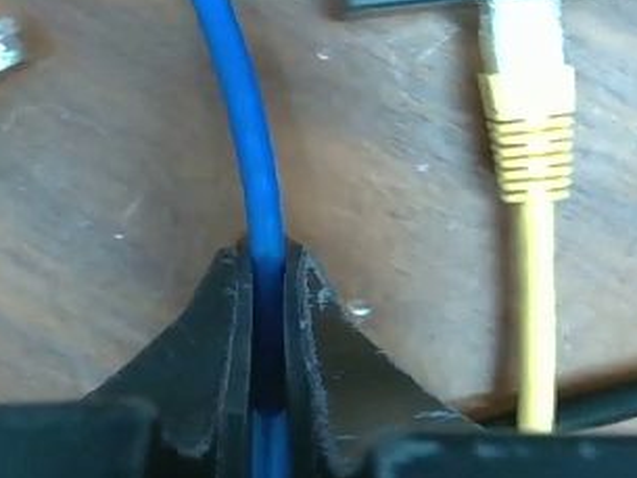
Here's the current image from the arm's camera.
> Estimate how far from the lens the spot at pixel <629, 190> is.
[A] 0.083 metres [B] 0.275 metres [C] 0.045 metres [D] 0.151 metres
D
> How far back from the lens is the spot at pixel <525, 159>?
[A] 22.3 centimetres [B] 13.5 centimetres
B
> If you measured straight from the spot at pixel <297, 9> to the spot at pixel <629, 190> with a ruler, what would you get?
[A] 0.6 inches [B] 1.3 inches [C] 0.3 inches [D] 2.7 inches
D
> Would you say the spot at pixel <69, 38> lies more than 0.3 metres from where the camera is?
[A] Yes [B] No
B
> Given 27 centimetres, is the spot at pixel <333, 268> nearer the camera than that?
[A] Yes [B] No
A
